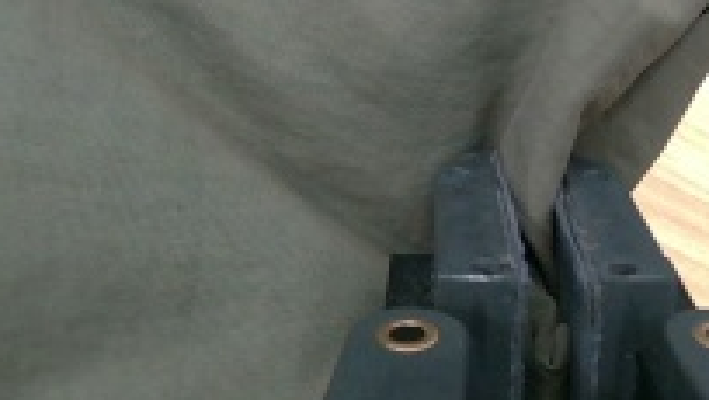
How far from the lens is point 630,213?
0.285 ft

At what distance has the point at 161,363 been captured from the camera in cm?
11.1

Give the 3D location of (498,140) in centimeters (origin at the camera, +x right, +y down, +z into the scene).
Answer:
(2.2, -0.9, 11.3)

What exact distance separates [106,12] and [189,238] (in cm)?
3.9

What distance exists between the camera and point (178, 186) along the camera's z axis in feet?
0.388

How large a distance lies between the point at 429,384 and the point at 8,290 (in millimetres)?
67

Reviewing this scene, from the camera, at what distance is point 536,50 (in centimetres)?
10.9

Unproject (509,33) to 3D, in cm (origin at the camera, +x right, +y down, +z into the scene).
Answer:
(2.3, -2.5, 10.9)

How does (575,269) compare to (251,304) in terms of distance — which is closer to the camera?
(575,269)

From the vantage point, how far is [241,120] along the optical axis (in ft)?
0.393

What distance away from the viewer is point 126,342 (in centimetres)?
11.1

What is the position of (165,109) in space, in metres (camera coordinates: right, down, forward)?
(-0.029, -0.014, 0.122)

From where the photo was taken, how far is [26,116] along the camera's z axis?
4.57 inches

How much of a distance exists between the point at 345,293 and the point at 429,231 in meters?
0.016

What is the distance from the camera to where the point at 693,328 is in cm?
6.9

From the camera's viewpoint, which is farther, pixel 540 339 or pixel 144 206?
pixel 144 206

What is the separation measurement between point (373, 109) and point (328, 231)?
0.021 meters

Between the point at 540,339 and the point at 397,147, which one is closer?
the point at 540,339

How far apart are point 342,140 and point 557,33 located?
3.6 cm

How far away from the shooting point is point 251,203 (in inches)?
4.70
